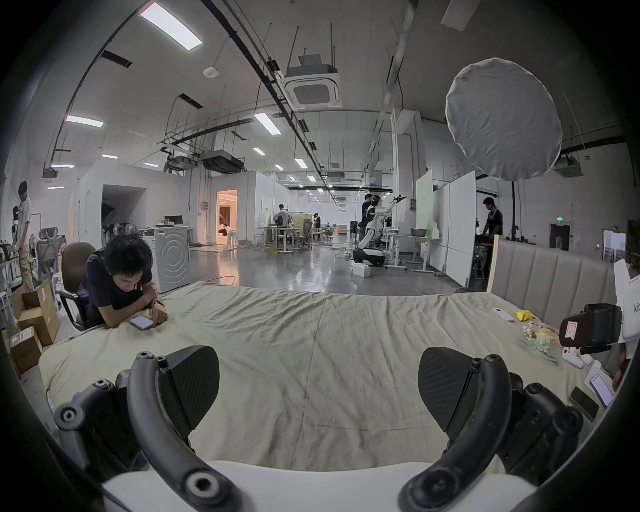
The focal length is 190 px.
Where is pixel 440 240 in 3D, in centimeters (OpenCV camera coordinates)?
(247.2, -33.2, 342.1)

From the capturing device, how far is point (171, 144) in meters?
4.145

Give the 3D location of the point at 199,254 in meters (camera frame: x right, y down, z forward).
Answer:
(-3.703, -0.083, 5.058)

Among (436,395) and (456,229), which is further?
(456,229)

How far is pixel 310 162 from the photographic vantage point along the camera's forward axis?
24.416 ft

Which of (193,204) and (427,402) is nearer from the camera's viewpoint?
(427,402)

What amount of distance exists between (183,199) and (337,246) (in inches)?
247.74

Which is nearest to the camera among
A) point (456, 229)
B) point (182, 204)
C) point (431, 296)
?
point (431, 296)

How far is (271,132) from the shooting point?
4289 millimetres

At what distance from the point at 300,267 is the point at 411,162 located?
4880 mm

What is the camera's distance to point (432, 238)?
11.018ft

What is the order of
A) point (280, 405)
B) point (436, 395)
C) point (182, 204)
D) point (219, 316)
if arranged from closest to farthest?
1. point (436, 395)
2. point (280, 405)
3. point (219, 316)
4. point (182, 204)

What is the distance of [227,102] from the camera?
397.2 centimetres

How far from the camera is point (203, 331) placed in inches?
22.10

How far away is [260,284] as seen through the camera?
2782 mm

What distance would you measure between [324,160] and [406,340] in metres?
8.253

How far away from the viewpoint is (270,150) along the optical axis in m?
6.934

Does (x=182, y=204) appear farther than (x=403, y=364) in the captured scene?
Yes

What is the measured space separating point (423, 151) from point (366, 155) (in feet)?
8.259

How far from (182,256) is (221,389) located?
98.86 inches

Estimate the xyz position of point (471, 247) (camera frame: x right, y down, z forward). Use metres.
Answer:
(2.180, -0.131, 2.180)

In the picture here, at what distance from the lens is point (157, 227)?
68.15 inches

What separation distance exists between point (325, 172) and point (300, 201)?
5.430ft
